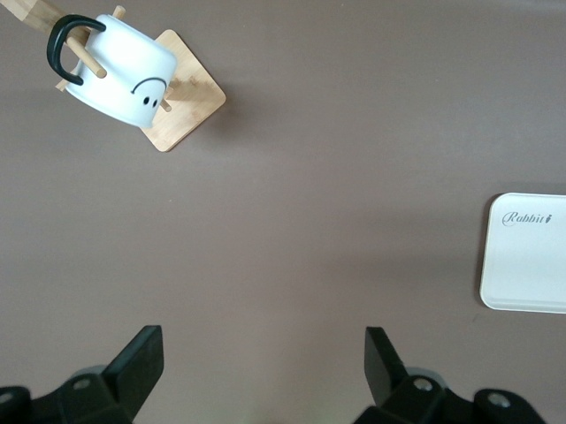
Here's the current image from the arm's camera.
[request] Is the gap between the fingertips and the black handle smaller than 0.6 m? True or false?
[reply] True.
[request] Q: in the gripper frame, how should the end effector translate to align with the cup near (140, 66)? Use m. Positive means left and down.
[reply] 0.138, -0.197
[request] What forward advance puts the fingertips level with the cup? Use m.
[reply] 0.198
